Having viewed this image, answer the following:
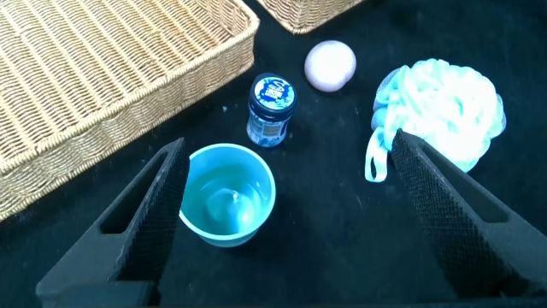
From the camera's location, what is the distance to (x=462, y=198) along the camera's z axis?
8.4 cm

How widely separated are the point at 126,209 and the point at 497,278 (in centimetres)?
10.0

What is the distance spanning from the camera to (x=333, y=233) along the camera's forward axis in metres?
0.303

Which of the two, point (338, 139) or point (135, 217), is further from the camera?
point (338, 139)

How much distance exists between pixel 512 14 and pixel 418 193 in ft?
2.042

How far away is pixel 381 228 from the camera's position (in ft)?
1.023

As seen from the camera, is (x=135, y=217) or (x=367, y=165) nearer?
(x=135, y=217)

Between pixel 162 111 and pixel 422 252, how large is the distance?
0.336 m

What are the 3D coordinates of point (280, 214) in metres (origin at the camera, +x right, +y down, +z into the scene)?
(0.014, 0.068, 0.306)

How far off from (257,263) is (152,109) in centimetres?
20.2

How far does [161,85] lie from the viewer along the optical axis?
0.286 meters

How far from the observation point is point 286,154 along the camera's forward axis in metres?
0.338

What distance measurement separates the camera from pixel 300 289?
276 millimetres

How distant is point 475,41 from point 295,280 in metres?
0.490

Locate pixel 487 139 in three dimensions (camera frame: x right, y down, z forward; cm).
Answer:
(23.1, -1.4, 28.7)

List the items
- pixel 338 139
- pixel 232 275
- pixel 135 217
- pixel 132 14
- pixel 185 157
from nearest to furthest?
pixel 135 217 → pixel 185 157 → pixel 232 275 → pixel 338 139 → pixel 132 14

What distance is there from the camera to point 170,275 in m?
0.268

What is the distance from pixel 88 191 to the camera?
0.967 ft

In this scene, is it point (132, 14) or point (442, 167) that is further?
point (132, 14)

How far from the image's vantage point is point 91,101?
330 mm

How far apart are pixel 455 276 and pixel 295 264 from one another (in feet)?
0.717

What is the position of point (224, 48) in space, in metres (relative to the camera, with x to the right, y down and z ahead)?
(-0.050, -0.120, 0.315)

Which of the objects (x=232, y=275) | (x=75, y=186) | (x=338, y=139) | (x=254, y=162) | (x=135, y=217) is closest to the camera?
(x=135, y=217)
